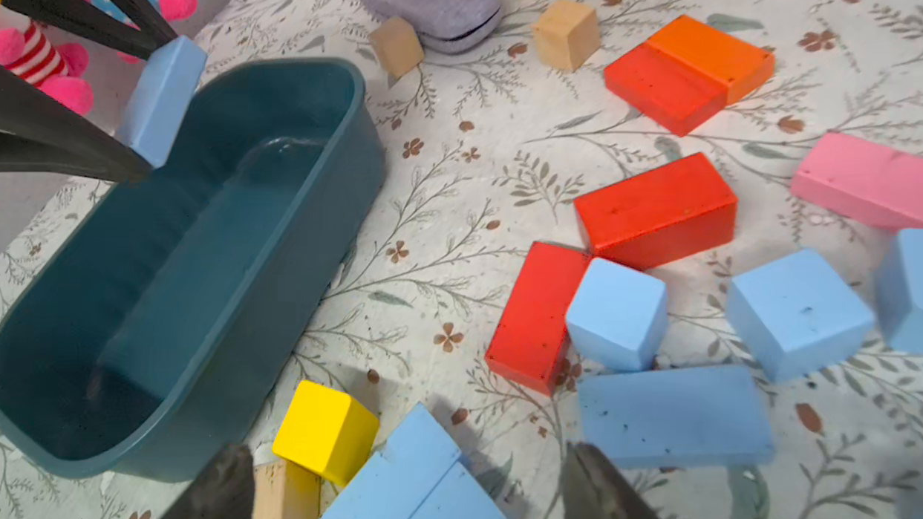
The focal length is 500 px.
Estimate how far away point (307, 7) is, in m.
0.55
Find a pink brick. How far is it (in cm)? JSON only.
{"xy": [882, 186], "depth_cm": 19.9}
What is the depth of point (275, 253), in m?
0.24
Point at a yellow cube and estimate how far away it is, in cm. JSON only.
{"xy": [327, 428], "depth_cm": 21.0}
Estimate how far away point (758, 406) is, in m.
0.17
